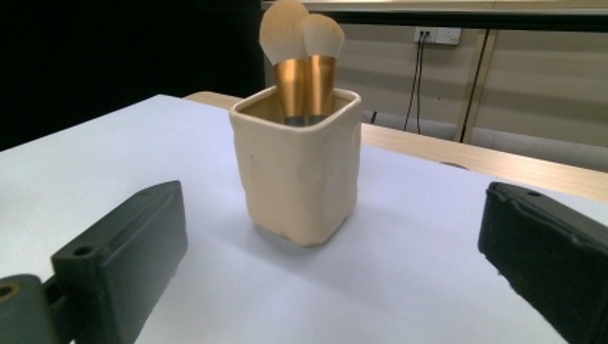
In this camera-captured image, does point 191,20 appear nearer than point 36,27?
No

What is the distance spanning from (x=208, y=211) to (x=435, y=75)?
4.266ft

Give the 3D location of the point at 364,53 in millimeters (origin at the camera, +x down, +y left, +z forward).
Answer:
(-545, -285, 1441)

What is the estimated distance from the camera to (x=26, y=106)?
100.1 centimetres

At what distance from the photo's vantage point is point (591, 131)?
1.13 m

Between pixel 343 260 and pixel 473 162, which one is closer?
pixel 343 260

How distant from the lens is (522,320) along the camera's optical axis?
19.3 cm

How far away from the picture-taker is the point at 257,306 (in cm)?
21.3

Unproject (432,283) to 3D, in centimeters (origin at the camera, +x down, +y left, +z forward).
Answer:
(7.9, -9.1, 22.0)

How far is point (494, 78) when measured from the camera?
48.62 inches

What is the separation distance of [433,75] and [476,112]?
245 mm

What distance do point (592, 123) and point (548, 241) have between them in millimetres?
1446

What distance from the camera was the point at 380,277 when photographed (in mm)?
227

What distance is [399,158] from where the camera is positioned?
0.36 m

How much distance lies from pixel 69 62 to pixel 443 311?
4.357 ft

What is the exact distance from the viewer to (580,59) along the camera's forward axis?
1.06m

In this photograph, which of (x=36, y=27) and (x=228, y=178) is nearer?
(x=228, y=178)
